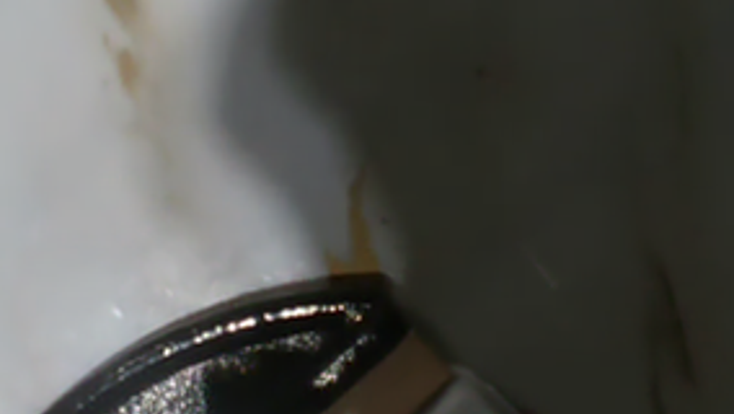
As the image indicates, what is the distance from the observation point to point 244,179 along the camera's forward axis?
29.5cm

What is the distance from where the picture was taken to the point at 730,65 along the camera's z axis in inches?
11.88

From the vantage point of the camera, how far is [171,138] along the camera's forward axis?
0.29 metres

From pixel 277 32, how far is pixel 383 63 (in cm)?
2.8

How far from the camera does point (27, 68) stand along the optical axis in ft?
0.96

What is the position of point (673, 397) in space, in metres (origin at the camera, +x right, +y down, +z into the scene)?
(0.077, 0.048, 0.297)

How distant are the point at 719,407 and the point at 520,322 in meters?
0.06

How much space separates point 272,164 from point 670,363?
11.3cm

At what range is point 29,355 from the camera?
0.29 m

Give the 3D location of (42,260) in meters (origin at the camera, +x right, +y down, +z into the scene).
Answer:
(-0.082, 0.013, 0.292)

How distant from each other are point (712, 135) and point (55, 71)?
166mm

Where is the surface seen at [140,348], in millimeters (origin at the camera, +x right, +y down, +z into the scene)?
(-55, 34, 280)

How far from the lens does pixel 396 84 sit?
0.978 feet

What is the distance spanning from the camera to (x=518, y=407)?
29.5cm

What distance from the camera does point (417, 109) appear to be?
0.977 ft

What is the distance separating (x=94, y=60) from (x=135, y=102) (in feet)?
0.05

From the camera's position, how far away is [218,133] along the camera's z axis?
0.969 feet

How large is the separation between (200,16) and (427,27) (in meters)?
0.06
